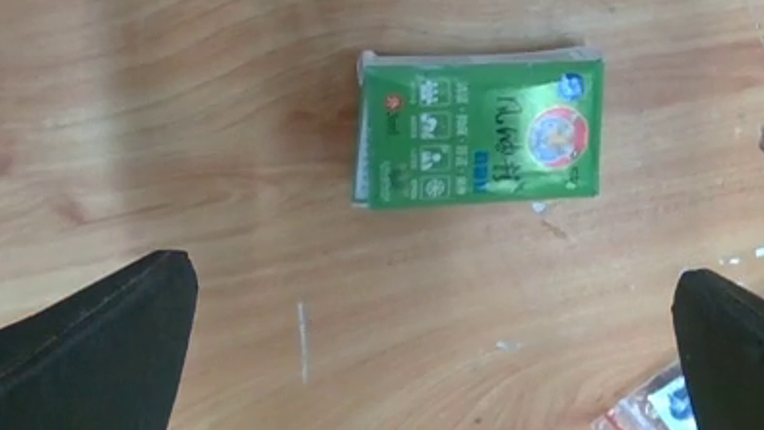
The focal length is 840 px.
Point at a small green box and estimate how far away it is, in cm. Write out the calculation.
Position in the image: (481, 128)
Opposite edges: (356, 131), (602, 126)
Span in pixels = sqrt((602 - 356)^2 + (131 - 126)^2) = 246 px
Physical span ≈ 5.8 cm
Depth = focal length * physical span / span in pixels = 840 * 5.8 / 246 = 19.8 cm
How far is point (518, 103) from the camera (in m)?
0.19
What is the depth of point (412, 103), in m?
0.19
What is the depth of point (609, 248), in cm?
22.8
